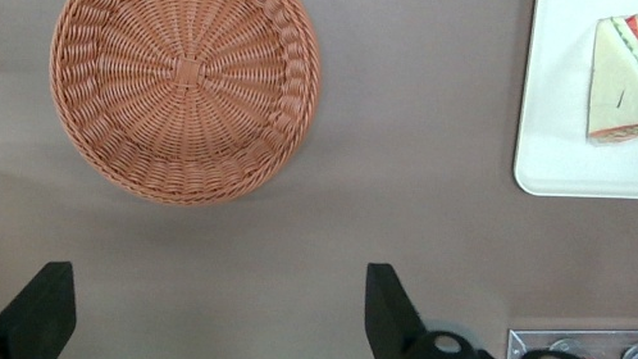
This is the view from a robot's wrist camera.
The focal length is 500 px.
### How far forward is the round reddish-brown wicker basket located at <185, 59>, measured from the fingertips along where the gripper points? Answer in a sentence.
The remaining forward travel before the fingers are even with the round reddish-brown wicker basket located at <185, 59> is 42.3 centimeters.

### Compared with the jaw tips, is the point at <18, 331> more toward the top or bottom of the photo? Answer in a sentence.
The point at <18, 331> is nearer the bottom of the photo than the jaw tips.

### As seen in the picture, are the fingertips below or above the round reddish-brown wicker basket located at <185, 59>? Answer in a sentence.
In the picture, the fingertips are below the round reddish-brown wicker basket located at <185, 59>.

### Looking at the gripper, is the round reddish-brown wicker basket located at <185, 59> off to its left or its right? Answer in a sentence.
The round reddish-brown wicker basket located at <185, 59> is positioned to the gripper's left.

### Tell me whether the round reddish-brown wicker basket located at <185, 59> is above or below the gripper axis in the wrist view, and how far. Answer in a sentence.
Aligning the fingers with the round reddish-brown wicker basket located at <185, 59>, as seen in the wrist camera, takes a vertical move of 4.3 centimeters up.

